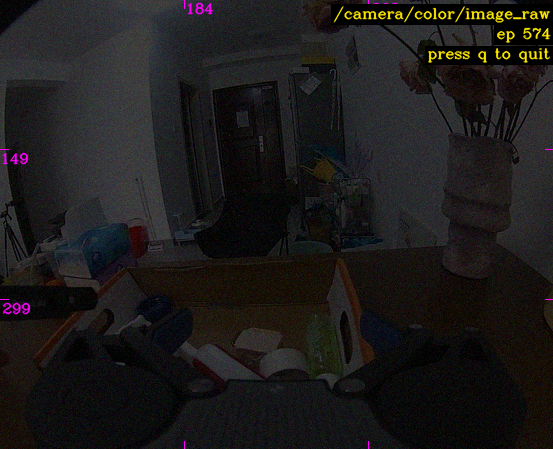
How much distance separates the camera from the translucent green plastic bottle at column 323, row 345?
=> 245 mm
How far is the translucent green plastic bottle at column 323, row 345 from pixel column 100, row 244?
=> 386 mm
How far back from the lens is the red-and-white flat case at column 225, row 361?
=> 200 mm
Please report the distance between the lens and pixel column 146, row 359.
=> 63 mm
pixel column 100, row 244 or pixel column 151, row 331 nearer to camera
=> pixel column 151, row 331
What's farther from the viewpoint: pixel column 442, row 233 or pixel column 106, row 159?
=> pixel column 106, row 159
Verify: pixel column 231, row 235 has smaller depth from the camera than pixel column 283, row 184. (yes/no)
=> yes
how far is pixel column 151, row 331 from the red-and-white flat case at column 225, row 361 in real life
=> 129 mm
